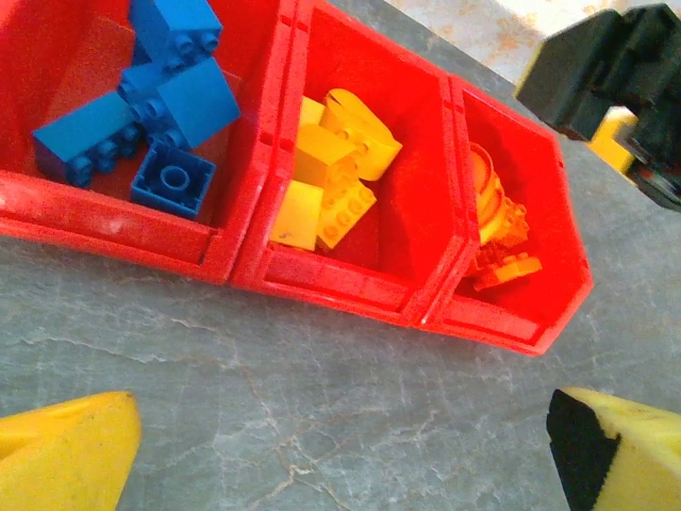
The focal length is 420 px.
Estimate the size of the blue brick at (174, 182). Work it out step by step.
Actual size ~ 3.2 cm
Endpoints: (140, 169), (204, 194)
Apparent size = sqrt((204 - 140)**2 + (194 - 169)**2) = 69 px
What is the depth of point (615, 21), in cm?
20.9
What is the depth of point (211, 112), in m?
0.214
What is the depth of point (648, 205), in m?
0.598
